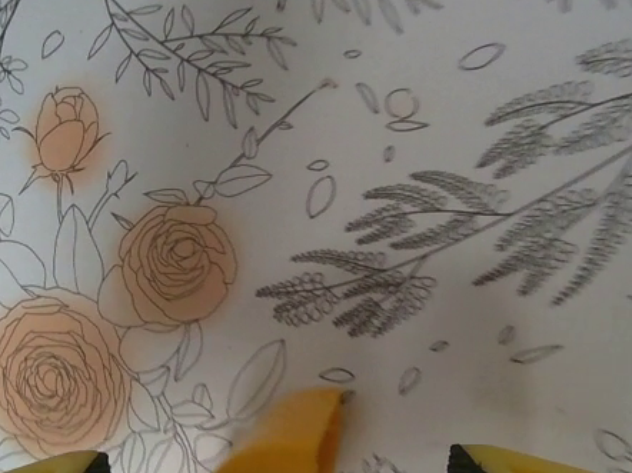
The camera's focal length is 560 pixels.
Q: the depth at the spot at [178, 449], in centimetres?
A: Maybe 11.8 centimetres.
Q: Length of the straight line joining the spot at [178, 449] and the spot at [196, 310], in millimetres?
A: Estimated: 31 millimetres.
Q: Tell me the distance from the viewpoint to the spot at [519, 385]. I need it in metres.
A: Somewhere near 0.107 metres.
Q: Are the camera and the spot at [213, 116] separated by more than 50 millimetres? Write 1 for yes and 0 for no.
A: 1
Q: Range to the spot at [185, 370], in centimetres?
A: Estimated at 11.8 centimetres.
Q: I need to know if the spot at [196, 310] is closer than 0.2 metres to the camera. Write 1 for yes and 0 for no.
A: 1
